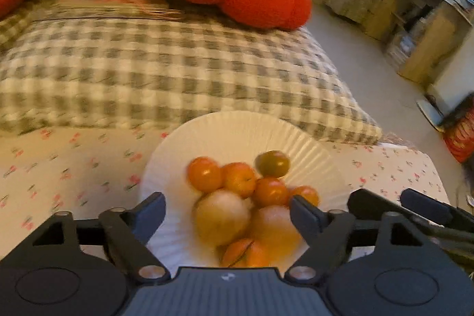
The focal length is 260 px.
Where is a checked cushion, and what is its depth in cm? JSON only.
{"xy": [167, 68], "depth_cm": 27.8}
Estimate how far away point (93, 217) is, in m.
0.22
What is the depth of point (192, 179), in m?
0.23
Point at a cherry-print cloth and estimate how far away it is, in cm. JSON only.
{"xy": [47, 172], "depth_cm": 22.4}
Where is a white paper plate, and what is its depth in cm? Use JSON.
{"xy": [236, 126], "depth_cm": 27.4}
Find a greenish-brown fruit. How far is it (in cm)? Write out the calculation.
Pixel: (273, 163)
Edges: (255, 164), (290, 164)
Span in the image = 290 − 255 = 35 px
Physical span ≈ 3.7 cm
Distance = focal length × physical span / span in the image = 260 × 3.7 / 35 = 27.5 cm
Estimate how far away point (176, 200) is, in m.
0.22
